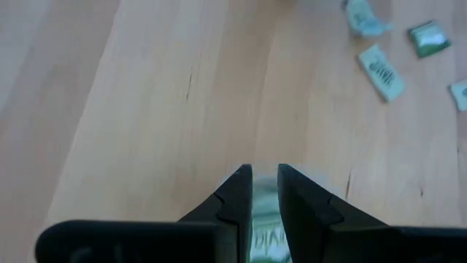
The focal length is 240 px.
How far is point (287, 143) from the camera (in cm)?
21.3
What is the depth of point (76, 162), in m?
0.168
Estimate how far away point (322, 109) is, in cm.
22.9
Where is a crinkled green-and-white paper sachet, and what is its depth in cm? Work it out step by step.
Location: (387, 79)
Endpoints: (365, 51), (397, 95)
Span in pixels = sqrt((397 - 365)**2 + (95 - 51)**2) = 54 px
Real span ~ 6.0 cm
Depth = focal length * real span / span in pixels = 240 * 6.0 / 54 = 26.7 cm
